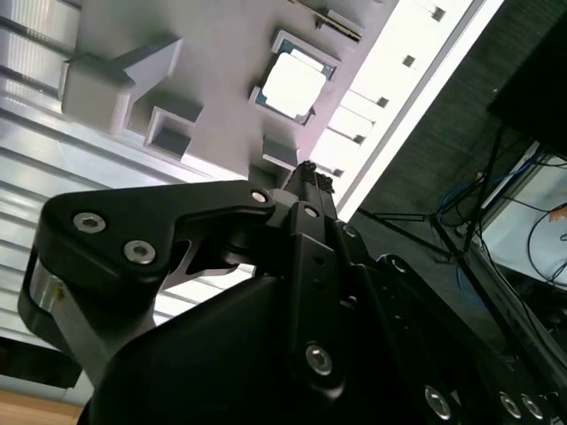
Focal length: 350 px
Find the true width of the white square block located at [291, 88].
4 cm.
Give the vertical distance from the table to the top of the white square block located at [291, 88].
2 cm.
